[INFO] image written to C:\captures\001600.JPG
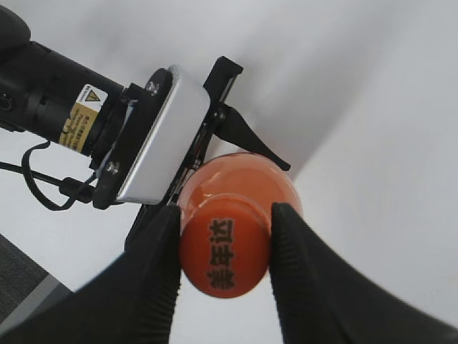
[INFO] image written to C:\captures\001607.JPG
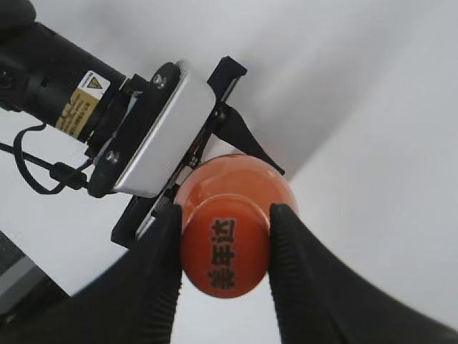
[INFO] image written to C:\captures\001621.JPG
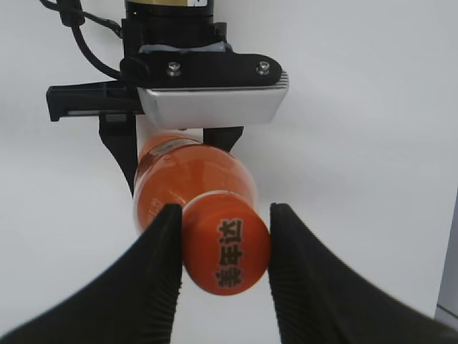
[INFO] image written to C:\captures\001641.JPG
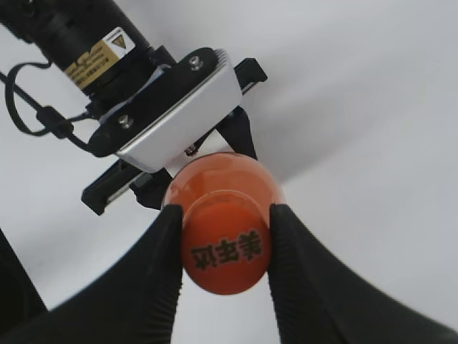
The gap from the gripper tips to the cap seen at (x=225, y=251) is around 17 millimetres.
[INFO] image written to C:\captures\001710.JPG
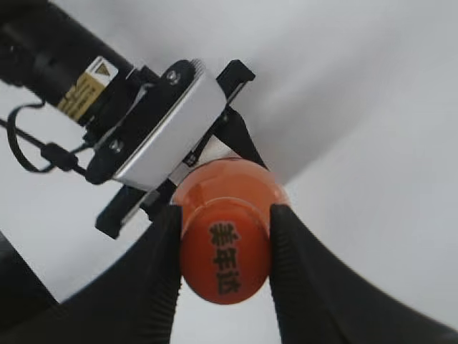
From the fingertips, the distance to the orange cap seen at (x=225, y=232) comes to 13 millimetres.
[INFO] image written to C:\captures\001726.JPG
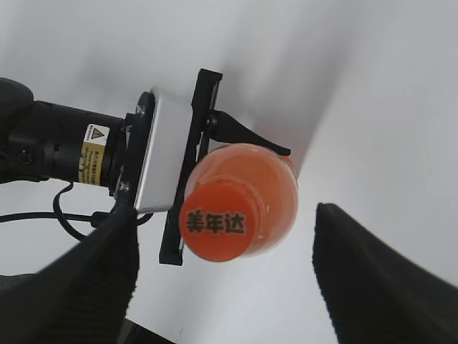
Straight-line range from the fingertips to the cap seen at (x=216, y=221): 8 millimetres.
